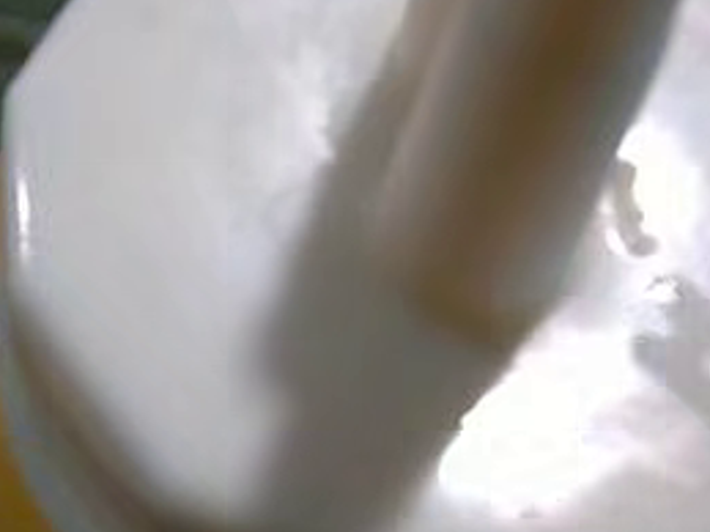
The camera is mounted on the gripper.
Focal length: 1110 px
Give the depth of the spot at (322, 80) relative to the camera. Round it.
6 cm

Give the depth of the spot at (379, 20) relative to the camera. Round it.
6 cm

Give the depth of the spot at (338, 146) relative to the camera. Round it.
6 cm

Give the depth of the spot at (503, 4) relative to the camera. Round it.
6 cm

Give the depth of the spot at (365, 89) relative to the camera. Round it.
6 cm

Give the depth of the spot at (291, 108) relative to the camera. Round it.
6 cm

